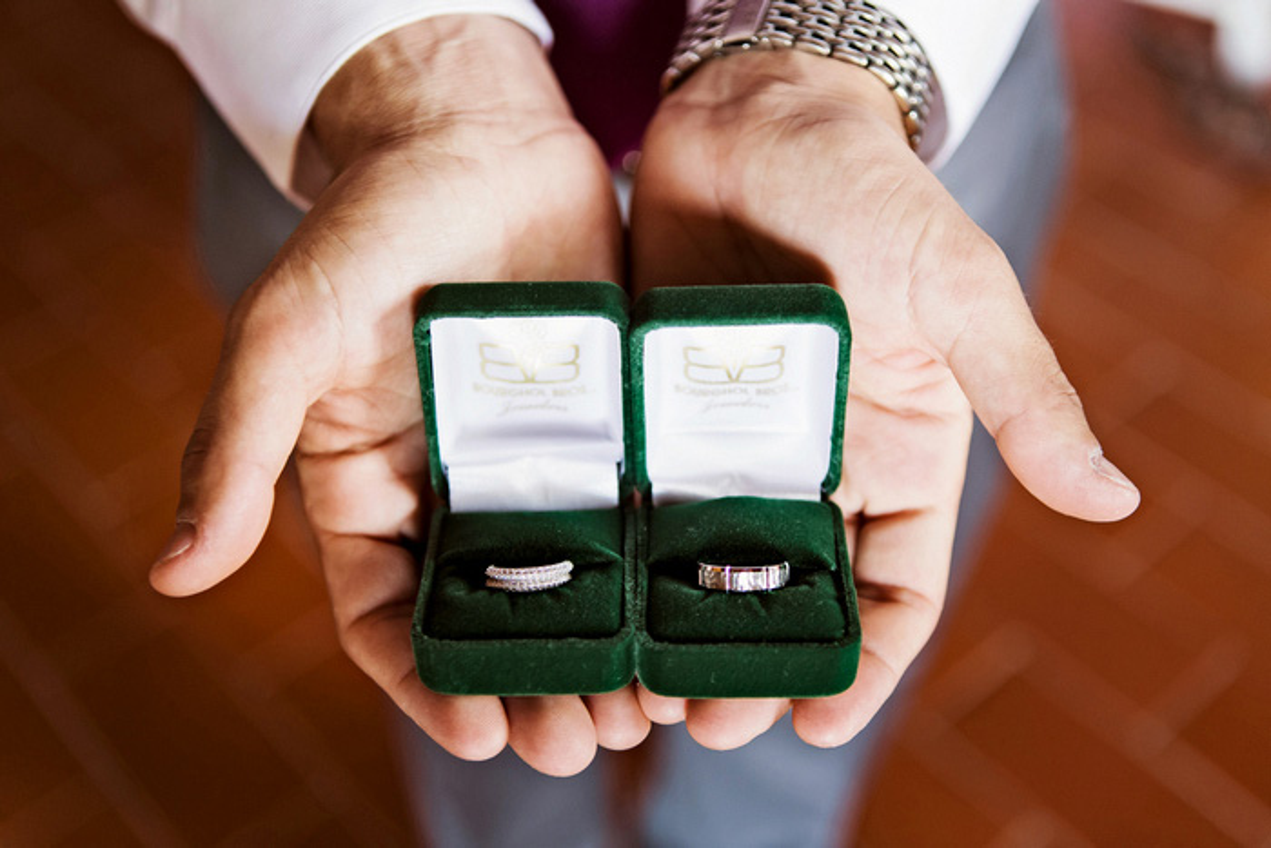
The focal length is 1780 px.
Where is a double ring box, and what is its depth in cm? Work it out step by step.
Location: (634, 487)
Edges: (427, 422), (845, 556)
Size in the image = √((845 − 427)² + (556 − 422)²) = 439 px
Real size ≈ 10.4 cm
Depth = focal length × real size ÷ size in the image = 1780 × 10.4 ÷ 439 = 42.2 cm
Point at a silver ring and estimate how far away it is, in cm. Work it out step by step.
Location: (529, 576)
Edges: (485, 580), (572, 569)
Size in the image = √((572 − 485)² + (580 − 569)²) = 88 px
Real size ≈ 2.0 cm
Depth = focal length × real size ÷ size in the image = 1780 × 2.0 ÷ 88 = 40.5 cm
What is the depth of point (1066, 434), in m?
0.377
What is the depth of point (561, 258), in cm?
46.0
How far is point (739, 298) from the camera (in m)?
0.416
